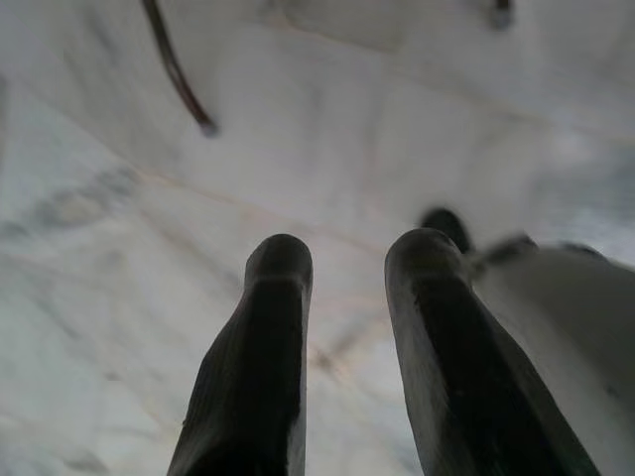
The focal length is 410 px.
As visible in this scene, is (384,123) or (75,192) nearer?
(384,123)

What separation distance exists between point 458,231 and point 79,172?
0.695 m

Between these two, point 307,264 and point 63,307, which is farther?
point 63,307

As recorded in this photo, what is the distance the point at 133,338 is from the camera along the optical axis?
0.782 metres

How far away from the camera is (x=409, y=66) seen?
571mm

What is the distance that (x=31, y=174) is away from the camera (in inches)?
31.97

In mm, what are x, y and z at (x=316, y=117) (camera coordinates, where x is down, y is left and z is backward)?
(-182, 7, -612)

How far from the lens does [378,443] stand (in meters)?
0.669

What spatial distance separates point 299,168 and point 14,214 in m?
0.634

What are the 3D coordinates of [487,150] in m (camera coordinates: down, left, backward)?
(-0.121, -0.232, -0.559)

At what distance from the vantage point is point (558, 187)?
54.7 cm

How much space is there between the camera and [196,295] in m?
0.713

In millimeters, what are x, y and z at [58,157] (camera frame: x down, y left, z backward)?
(-158, 515, -788)

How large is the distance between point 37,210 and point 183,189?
365 mm

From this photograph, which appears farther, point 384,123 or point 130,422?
point 130,422

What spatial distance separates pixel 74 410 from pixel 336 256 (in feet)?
2.205

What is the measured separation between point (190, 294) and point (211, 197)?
181 mm

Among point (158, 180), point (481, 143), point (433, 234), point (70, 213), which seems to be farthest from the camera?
point (70, 213)

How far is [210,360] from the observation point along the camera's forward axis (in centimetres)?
7.2

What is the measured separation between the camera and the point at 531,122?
541 mm

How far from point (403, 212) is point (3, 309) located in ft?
2.830

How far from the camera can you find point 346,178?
61.1 centimetres

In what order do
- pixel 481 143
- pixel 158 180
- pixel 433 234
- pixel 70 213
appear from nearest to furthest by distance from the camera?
pixel 433 234 < pixel 481 143 < pixel 158 180 < pixel 70 213
